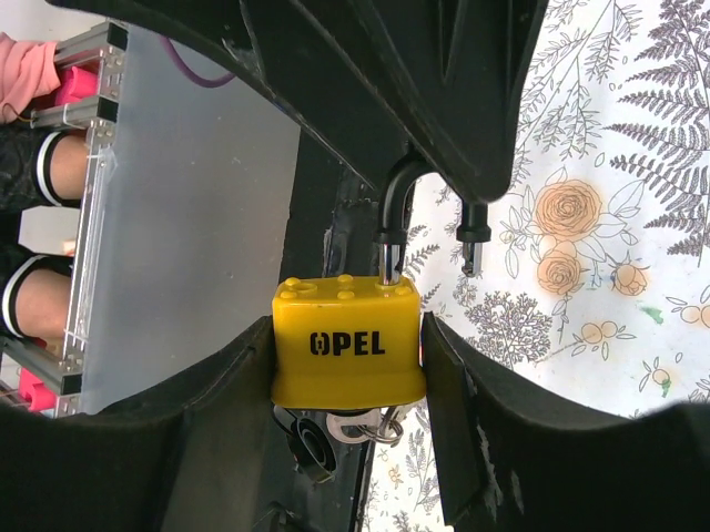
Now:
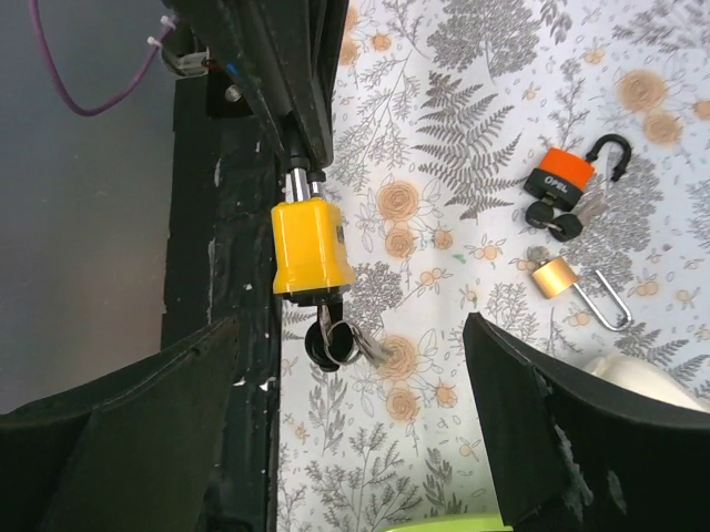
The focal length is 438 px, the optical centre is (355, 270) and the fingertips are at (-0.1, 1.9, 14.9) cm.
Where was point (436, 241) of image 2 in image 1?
[618, 280]
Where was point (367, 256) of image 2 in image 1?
[509, 283]
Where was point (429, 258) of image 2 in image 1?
[602, 305]
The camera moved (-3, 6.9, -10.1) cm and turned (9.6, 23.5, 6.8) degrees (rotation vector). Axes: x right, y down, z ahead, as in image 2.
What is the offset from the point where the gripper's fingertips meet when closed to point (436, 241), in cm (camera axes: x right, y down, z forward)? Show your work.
Match in image 1: (618, 280)
Lens distortion: small
Corrected for the turn = (618, 280) rotated by (-9.6, -23.5, -6.8) degrees = (418, 331)
Disparity in y = 331 − 241 = 90 px
Pixels from centre = 331 − 270 = 61 px
Depth = (focal length × move down − pixels from centre × move ahead) ÷ disparity = (438 × 6.9 − 61 × (-10.1)) ÷ 90 = (3022.2 − (-616.1)) ÷ 90 = 3638.3 ÷ 90 = 40.4 cm
Right of the camera = (x − centre x) × depth ÷ focal length = (436 − 355) × 40.4 ÷ 438 = 7.5 cm
Down from the camera = (y − centre y) × depth ÷ focal length = (241 − 270) × 40.4 ÷ 438 = -2.7 cm
Offset = (right, down, depth) − fingertips = (7.5, -2.7, 40.4) − (-0.1, 1.9, 14.9) = (7.6, -4.6, 25.5) cm
Between the fingers? no
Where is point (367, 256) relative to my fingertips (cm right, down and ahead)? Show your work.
Match in image 1: (509, 283)
Lens distortion: small
Corrected for the turn = (509, 283) rotated by (-9.6, -23.5, -6.8) degrees = (329, 348)
Disparity in y = 348 − 256 = 92 px
Pixels from centre = 348 − 270 = 78 px
Depth = (focal length × move down − pixels from centre × move ahead) ÷ disparity = (438 × 6.9 − 78 × (-10.1)) ÷ 92 = (3022.2 − (-787.8)) ÷ 92 = 3810 ÷ 92 = 41.4 cm
Right of the camera = (x − centre x) × depth ÷ focal length = (367 − 355) × 41.4 ÷ 438 = 1.1 cm
Down from the camera = (y − centre y) × depth ÷ focal length = (256 − 270) × 41.4 ÷ 438 = -1.3 cm
Offset = (right, down, depth) − fingertips = (1.1, -1.3, 41.4) − (-0.1, 1.9, 14.9) = (1.2, -3.2, 26.5) cm
Between the fingers? no
